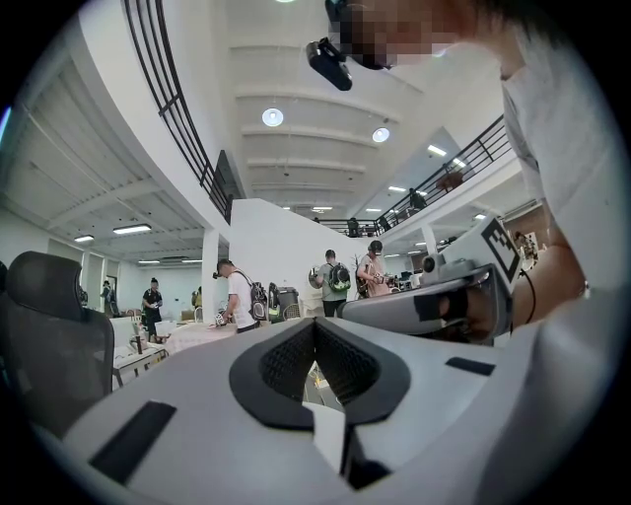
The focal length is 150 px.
* **point x=304, y=136 depth value:** 4.47 metres
* **point x=218, y=335 z-depth:** 1.13 metres
* **point x=368, y=228 camera depth:** 6.86 metres
* **point x=332, y=244 depth:** 4.23 metres
* **point x=241, y=186 range from camera:** 5.04 metres
* **distance from point x=304, y=136 to point x=268, y=224:** 3.47 metres
* **camera depth of point x=290, y=202:** 8.17 metres
* **point x=268, y=224 range from camera:** 3.93 metres
